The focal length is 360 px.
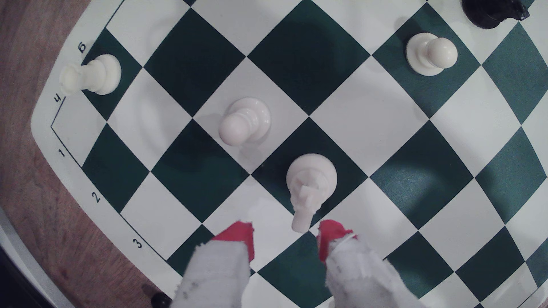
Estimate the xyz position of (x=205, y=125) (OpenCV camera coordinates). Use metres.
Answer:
(-0.037, -0.016, 0.154)

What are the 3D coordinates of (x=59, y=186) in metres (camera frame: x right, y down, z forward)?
(-0.146, 0.016, 0.180)

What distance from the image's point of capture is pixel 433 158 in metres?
0.144

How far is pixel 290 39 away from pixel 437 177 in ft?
0.289

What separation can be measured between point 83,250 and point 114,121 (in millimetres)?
98

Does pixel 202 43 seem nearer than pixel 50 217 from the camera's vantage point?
Yes

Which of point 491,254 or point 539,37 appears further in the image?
point 491,254

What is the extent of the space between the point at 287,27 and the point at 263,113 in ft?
0.126

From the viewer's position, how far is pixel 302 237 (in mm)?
163

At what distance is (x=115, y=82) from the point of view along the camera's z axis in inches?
5.99

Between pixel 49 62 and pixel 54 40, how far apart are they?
14 mm

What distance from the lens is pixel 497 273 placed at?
155 millimetres

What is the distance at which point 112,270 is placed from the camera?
19.0cm

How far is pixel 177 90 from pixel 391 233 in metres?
0.119

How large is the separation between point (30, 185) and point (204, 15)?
17.8 cm

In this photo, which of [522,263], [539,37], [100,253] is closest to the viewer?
[539,37]

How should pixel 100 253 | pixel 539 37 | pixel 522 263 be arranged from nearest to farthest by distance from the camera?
pixel 539 37 < pixel 522 263 < pixel 100 253

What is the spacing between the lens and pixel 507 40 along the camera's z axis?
123mm

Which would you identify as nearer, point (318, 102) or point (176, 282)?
point (318, 102)

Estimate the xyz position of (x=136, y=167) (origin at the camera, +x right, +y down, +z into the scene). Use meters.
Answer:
(-0.077, 0.003, 0.165)

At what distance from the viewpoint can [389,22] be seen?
13.2cm

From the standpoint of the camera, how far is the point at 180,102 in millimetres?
153

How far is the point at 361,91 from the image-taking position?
14.1 centimetres
